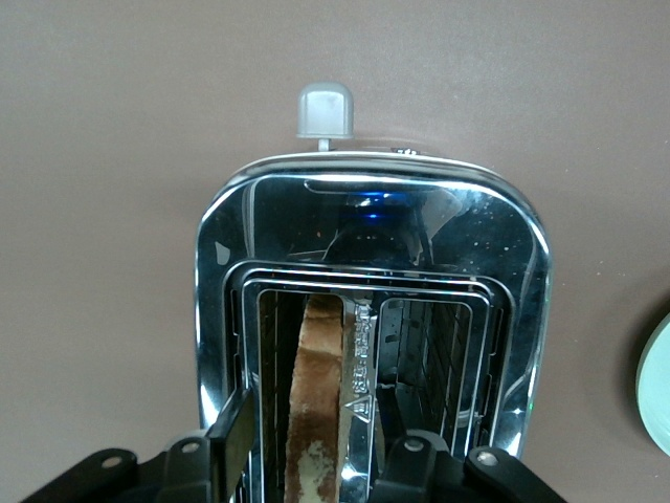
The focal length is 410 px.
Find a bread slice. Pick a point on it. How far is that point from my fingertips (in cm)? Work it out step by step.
Where the fingertips would meet: at (312, 409), depth ≈ 16.4 cm
Bread slice: at (310, 477), depth ≈ 13.4 cm
Ahead = object depth - fingertip depth = 13.4 - 16.4 = -3.0 cm
Right of the fingertips ≈ 0.1 cm
Down from the fingertips ≈ 1.1 cm
Total distance = √(ahead² + right² + down²) = √((-3.0)² + 0.1² + 1.1²) = 3.2 cm
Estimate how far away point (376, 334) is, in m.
0.172
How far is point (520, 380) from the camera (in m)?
0.172
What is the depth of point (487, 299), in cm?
16.1
